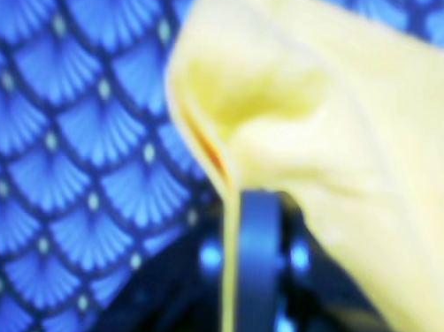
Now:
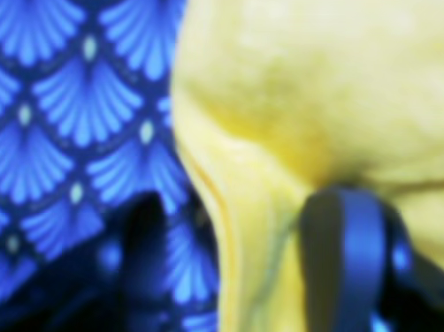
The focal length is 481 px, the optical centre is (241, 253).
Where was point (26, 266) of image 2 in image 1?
out of view
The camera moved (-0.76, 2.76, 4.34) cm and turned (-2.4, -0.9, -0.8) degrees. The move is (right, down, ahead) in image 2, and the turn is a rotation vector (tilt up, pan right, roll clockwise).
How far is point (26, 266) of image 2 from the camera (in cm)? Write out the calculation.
Same point in image 1: out of view, so can't triangulate
Estimated depth ≈ 14.2 cm
